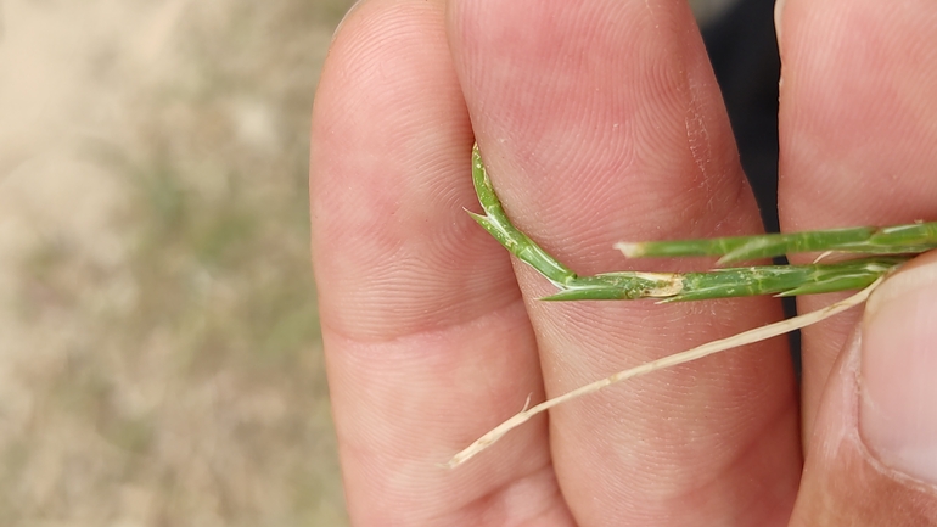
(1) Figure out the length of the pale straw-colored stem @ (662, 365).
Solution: ~3.0 cm
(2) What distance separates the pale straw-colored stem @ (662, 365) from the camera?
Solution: ~6.9 cm
